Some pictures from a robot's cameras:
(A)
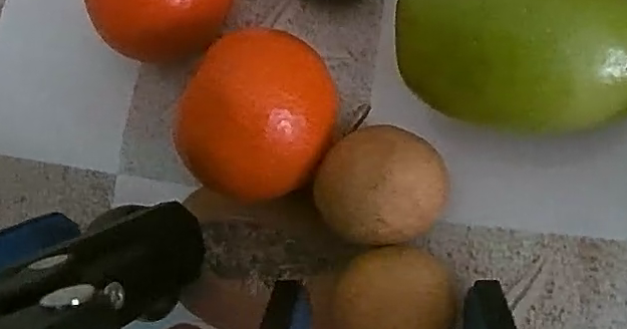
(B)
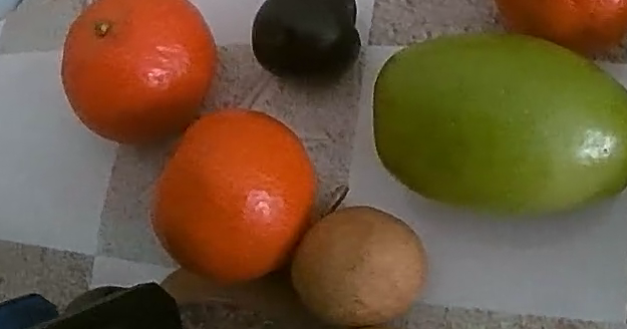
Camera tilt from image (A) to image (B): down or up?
up
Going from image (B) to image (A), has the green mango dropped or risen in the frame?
risen
